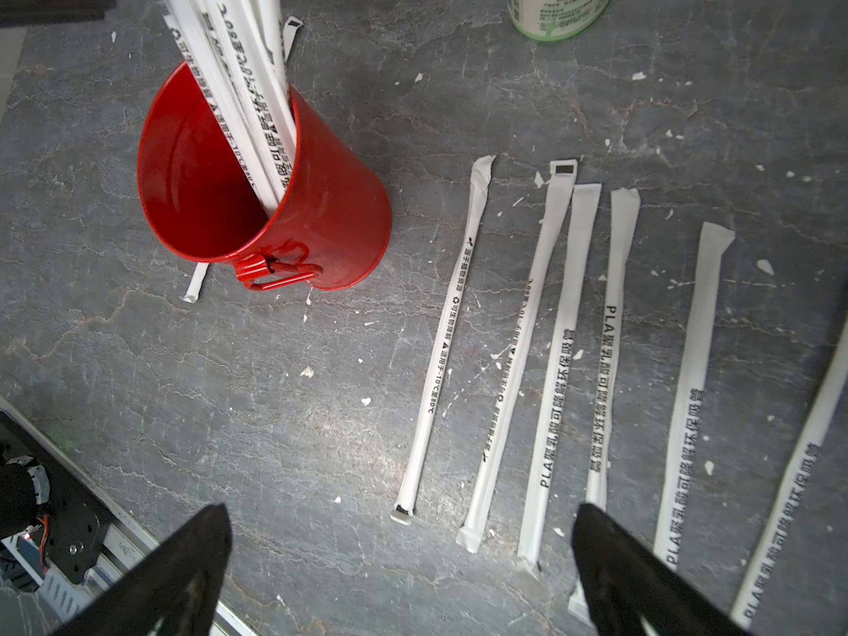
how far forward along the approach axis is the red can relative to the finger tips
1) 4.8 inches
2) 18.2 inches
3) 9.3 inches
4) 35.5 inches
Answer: 1)
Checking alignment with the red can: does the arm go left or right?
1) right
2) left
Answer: 2)
